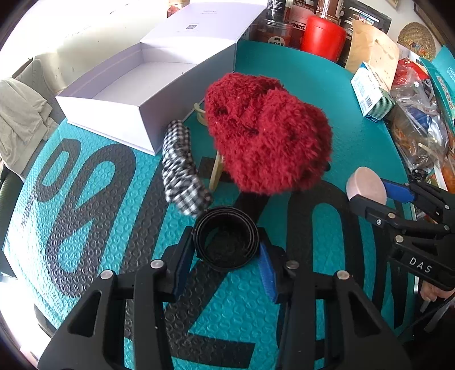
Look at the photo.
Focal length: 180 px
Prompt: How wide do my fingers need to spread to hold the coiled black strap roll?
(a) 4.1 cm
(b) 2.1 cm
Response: (a) 4.1 cm

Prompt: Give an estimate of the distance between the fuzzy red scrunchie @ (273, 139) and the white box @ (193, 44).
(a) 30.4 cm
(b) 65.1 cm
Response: (a) 30.4 cm

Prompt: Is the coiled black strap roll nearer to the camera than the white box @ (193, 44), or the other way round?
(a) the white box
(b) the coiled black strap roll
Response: (b) the coiled black strap roll

